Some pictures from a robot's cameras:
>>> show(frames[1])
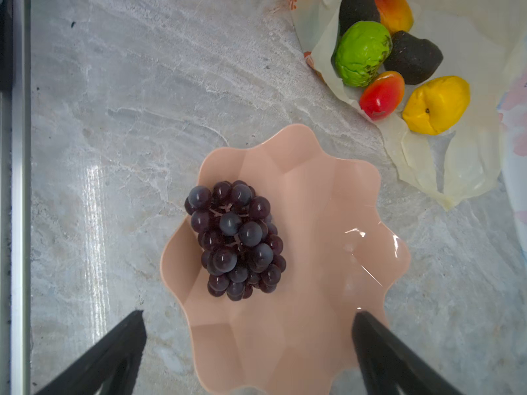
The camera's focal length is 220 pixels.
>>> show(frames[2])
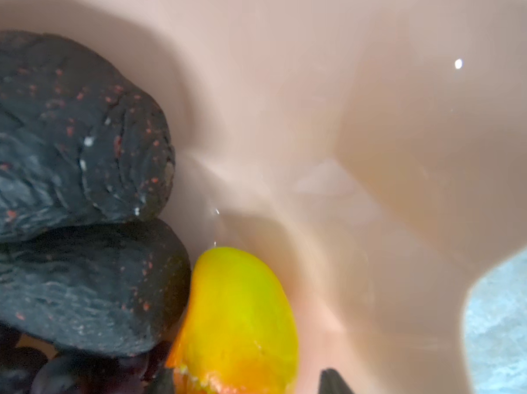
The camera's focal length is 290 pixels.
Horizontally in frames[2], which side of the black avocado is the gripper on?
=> right
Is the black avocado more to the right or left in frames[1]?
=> right
